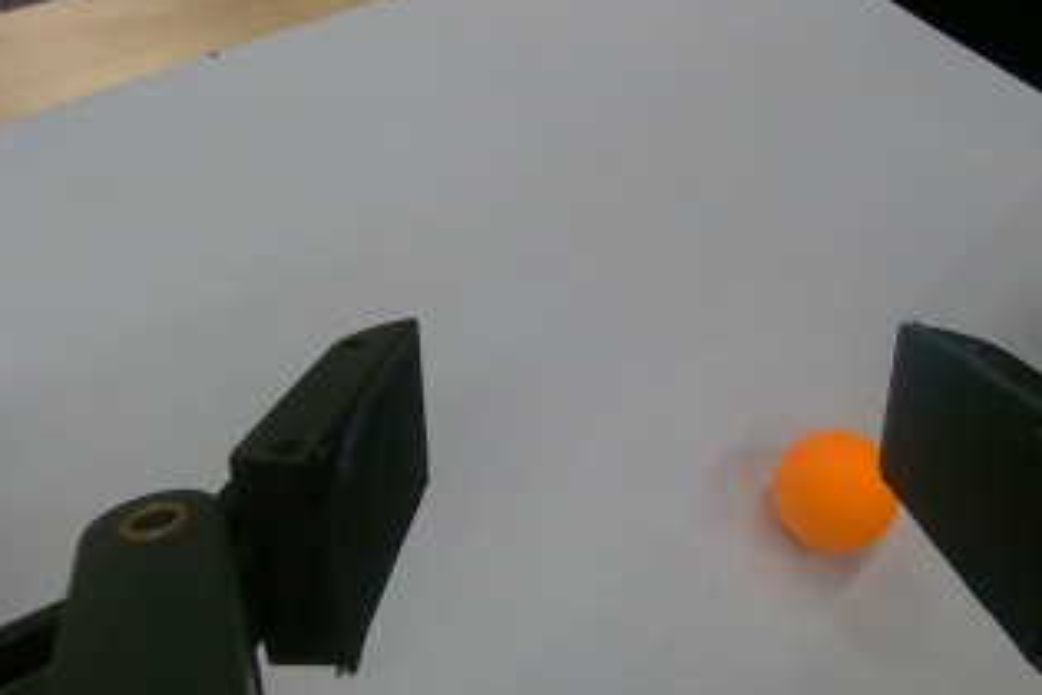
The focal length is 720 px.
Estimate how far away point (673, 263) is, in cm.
31.3
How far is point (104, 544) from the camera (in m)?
0.064
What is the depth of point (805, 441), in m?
0.238
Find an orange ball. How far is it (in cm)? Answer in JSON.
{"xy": [831, 501], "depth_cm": 22.5}
